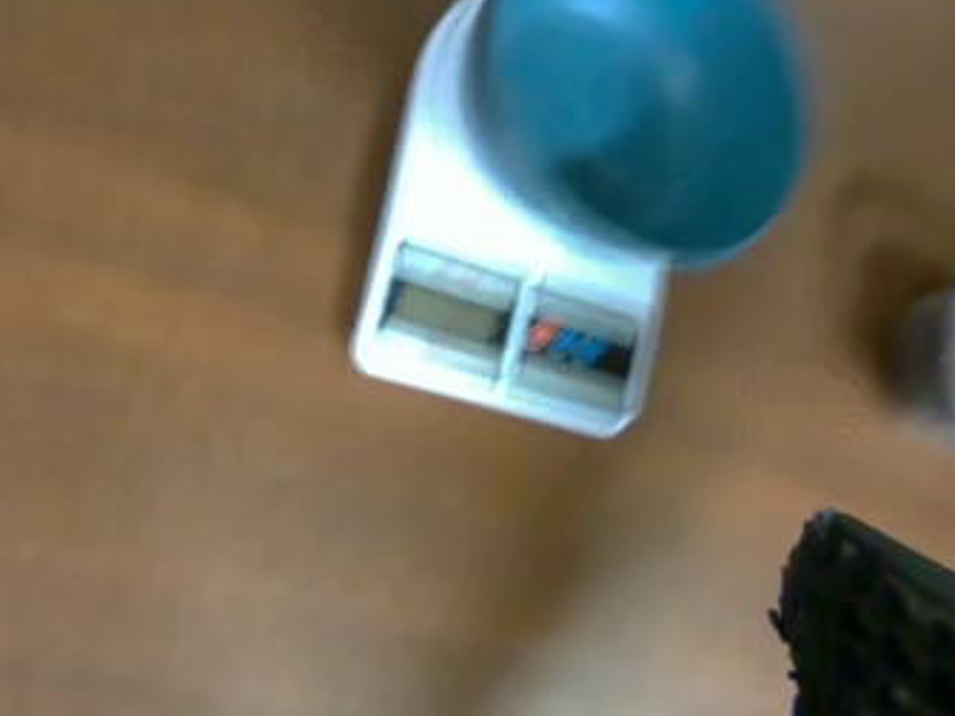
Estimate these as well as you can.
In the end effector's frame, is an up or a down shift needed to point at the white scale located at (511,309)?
down
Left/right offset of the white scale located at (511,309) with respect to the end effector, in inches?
2.7 in to the right
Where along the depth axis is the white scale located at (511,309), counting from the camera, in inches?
~17.5 in
